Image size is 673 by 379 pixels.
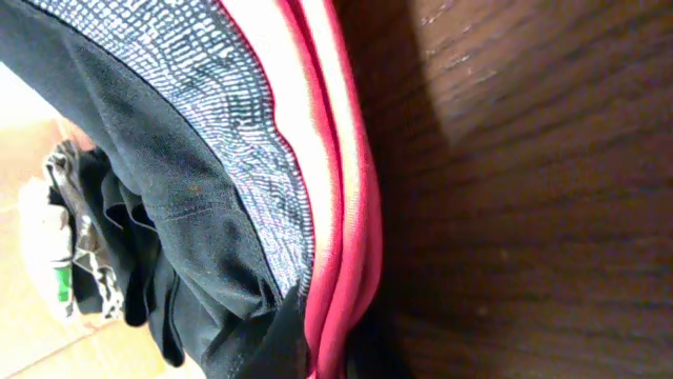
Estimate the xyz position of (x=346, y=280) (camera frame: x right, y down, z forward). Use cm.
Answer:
(0.3, 1.9, 7.2)

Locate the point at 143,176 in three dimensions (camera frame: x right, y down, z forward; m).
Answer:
(-0.078, -0.005, 0.139)

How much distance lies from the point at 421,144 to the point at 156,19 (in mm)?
76

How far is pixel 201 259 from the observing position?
5.59 inches

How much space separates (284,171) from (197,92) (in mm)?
35

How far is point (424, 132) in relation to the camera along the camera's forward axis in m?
0.06

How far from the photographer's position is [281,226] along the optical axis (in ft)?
0.33

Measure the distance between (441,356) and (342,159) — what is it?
0.05 metres

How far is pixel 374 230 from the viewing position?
0.237 ft

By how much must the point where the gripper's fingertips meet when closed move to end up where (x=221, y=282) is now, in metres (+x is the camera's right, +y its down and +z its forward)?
(-0.046, 0.004, 0.045)

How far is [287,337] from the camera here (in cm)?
6.8

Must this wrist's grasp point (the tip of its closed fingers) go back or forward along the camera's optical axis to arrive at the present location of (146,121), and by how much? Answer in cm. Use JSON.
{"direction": "forward", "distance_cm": 3.2}

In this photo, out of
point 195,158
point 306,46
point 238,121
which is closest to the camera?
point 306,46

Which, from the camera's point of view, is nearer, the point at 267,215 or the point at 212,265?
the point at 267,215

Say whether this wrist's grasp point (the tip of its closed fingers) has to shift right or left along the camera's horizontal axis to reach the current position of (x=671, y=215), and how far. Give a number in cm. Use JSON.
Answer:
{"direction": "right", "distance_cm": 3.7}

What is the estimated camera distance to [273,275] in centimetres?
11.7

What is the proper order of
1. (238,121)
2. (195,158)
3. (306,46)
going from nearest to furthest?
(306,46) < (238,121) < (195,158)

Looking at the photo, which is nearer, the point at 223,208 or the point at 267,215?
the point at 267,215

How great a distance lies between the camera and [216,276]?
0.14 meters

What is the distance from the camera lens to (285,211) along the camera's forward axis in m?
0.10

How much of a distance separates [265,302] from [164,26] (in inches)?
3.91

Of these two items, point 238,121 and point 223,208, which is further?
point 223,208

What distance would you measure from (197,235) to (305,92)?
0.309 feet

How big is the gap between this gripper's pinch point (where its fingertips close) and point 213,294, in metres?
0.07

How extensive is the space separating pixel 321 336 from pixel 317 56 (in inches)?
2.33

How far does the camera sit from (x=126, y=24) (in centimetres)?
9.3

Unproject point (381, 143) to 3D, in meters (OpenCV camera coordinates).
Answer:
(0.009, -0.009, 0.066)
